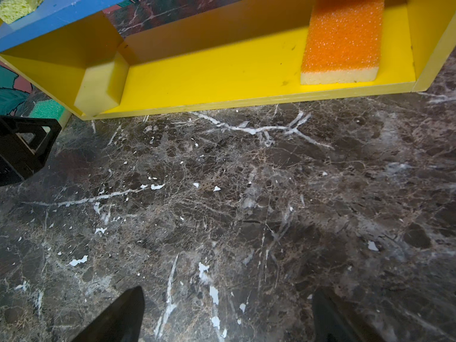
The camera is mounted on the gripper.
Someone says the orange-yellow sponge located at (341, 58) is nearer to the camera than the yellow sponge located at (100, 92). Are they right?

yes

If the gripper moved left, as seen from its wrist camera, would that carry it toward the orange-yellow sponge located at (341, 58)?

no

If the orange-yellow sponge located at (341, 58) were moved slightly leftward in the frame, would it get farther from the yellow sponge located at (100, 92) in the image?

no

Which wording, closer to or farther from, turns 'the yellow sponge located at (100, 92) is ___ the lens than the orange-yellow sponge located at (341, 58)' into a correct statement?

farther from

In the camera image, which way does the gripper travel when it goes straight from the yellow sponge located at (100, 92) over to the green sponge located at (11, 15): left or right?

left

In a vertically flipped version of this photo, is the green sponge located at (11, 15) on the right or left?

left

